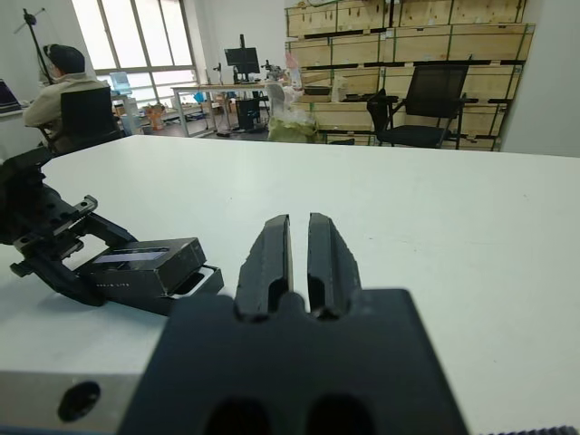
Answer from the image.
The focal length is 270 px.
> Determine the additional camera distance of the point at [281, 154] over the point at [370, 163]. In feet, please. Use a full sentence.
Along the optical axis, the point at [281, 154] is offset behind the point at [370, 163] by 0.3 feet.
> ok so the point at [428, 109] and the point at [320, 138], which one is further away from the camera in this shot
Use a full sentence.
Comparing the point at [320, 138] and the point at [428, 109], the more distant object is the point at [320, 138].
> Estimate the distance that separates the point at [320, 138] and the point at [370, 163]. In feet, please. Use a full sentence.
In the real scene, the point at [320, 138] and the point at [370, 163] are separated by 7.2 feet, point to point.
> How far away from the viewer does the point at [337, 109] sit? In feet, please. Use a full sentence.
The point at [337, 109] lies at roughly 8.0 feet from the camera.
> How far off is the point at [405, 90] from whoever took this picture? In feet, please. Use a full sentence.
The z-distance from the camera to the point at [405, 90] is 7.5 feet.
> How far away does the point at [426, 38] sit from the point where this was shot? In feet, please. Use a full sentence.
Relative to the camera, the point at [426, 38] sits at a depth of 6.8 feet.
